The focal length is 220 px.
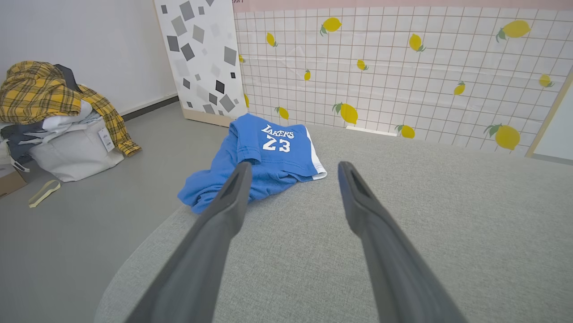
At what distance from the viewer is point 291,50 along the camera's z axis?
0.957 m

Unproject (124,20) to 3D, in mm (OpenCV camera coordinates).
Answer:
(-1008, -833, 1338)

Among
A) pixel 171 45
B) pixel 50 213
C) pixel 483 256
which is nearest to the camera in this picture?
pixel 483 256

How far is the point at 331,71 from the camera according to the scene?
926 millimetres

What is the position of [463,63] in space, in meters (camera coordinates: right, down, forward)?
(0.613, -0.302, 0.719)

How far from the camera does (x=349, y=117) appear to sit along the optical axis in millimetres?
991

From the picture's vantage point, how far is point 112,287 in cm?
25.2

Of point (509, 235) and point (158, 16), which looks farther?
point (158, 16)

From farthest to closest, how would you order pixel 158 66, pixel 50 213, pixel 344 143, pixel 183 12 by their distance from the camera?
pixel 158 66
pixel 183 12
pixel 50 213
pixel 344 143

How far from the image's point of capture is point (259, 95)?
1.146 meters

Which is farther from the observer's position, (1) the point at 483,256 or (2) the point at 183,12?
(2) the point at 183,12

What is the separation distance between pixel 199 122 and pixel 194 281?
1.562 metres

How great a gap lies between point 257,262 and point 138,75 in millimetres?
1738

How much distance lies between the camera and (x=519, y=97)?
0.688 m

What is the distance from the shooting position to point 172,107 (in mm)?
1793

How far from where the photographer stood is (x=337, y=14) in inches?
32.03

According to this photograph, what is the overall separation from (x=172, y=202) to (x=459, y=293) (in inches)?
34.94

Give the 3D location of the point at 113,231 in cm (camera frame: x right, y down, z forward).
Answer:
(-59.0, 27.3, 73.7)

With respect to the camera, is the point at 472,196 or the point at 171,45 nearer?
the point at 472,196

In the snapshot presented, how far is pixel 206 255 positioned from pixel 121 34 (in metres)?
1.804

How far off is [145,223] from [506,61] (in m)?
1.330

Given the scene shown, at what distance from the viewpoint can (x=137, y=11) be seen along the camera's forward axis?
4.531 ft

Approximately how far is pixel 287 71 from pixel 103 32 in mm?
1179
